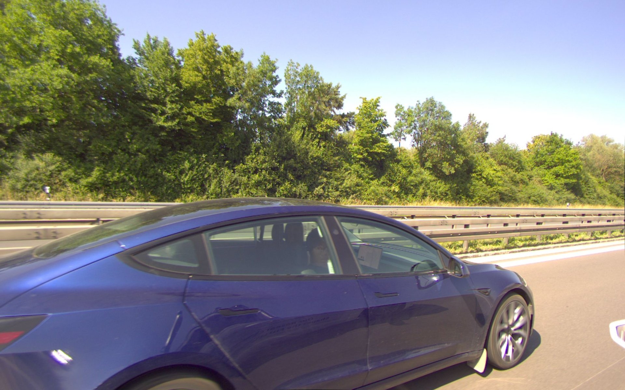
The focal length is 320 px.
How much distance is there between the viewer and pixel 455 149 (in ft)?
124

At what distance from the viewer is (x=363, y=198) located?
97.8ft

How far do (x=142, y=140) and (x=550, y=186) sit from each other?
57873 millimetres

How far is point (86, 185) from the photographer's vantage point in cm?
1946

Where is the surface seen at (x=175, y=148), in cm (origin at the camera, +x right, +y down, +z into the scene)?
(-977, -333, 2252)

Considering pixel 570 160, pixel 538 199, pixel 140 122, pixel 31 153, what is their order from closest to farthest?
pixel 31 153 < pixel 140 122 < pixel 538 199 < pixel 570 160

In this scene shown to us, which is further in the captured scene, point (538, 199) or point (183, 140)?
point (538, 199)

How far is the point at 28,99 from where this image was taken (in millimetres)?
17277

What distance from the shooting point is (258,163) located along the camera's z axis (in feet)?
81.9

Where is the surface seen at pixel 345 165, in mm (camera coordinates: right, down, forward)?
(2944, -2964, 30692)

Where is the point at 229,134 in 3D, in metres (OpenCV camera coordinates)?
(-6.31, -4.49, 23.78)

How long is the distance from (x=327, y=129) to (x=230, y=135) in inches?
375

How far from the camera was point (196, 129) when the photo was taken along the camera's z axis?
23.4 metres

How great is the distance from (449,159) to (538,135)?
34.4 m

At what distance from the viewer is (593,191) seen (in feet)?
198

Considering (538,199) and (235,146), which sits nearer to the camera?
(235,146)

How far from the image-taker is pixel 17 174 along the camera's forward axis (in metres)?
17.7

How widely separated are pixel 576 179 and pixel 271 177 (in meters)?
58.9

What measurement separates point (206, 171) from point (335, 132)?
1558 centimetres

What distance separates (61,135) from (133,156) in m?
3.95

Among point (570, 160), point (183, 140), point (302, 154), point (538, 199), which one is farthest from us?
point (570, 160)

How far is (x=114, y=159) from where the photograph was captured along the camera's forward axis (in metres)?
20.4

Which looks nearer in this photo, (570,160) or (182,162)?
(182,162)
